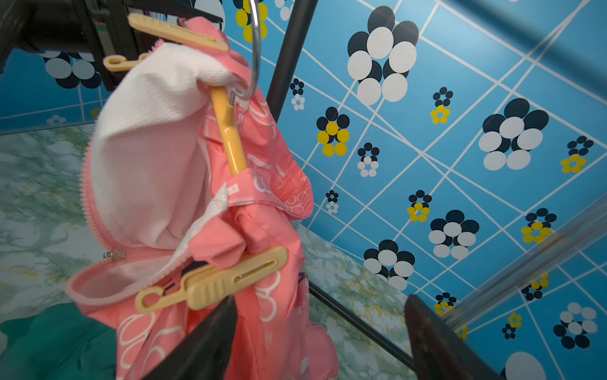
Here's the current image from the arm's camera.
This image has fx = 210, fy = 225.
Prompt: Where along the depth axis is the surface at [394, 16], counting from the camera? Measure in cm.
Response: 43.5 cm

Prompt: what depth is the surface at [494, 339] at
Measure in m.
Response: 0.520 m

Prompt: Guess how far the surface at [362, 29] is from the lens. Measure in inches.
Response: 18.1 in

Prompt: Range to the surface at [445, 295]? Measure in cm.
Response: 63.2 cm

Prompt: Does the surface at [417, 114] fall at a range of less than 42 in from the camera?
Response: yes

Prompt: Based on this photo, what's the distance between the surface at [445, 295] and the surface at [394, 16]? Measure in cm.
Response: 69.8 cm

